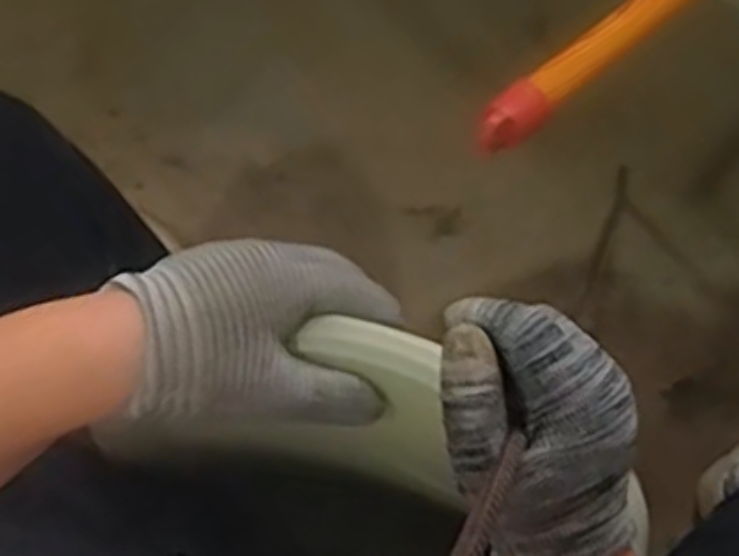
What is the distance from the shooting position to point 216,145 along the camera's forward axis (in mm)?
1083

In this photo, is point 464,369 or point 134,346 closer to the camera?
point 464,369

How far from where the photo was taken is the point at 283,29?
110.0 cm

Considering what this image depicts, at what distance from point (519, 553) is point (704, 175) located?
0.709 metres

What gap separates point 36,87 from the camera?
3.724 feet

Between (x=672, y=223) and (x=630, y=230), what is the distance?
0.045 meters

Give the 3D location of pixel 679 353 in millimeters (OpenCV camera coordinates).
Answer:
(312, 77, 971)

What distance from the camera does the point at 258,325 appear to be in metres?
0.443

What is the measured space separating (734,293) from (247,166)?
0.524 m

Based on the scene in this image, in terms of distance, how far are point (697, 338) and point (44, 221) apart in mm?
626

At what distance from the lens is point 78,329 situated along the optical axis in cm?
43.7

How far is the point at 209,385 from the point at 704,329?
67.1 centimetres

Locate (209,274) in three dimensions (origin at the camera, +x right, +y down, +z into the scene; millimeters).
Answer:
(-68, -2, 450)

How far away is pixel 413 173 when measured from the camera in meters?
1.035

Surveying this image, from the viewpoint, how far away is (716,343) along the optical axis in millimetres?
963

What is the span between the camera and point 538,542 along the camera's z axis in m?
0.391

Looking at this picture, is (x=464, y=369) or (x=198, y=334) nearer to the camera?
(x=464, y=369)

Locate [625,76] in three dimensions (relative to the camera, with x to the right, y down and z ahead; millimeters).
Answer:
(262, -207, 987)

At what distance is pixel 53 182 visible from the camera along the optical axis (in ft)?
2.107

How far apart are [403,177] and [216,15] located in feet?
0.959
